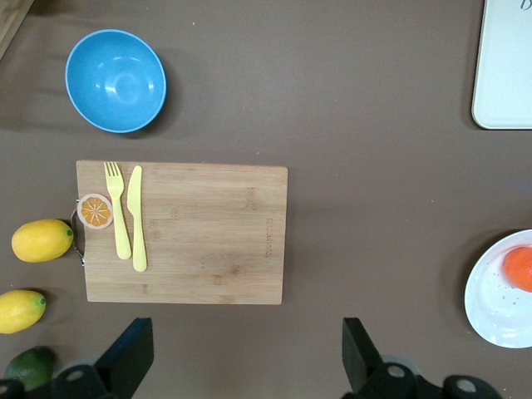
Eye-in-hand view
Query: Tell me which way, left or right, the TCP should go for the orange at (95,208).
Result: Pretty sure it's left.
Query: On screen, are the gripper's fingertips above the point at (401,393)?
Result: Yes.
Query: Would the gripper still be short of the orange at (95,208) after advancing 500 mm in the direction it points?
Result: No.
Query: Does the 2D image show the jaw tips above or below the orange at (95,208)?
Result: In the 2D image, the jaw tips are below the orange at (95,208).
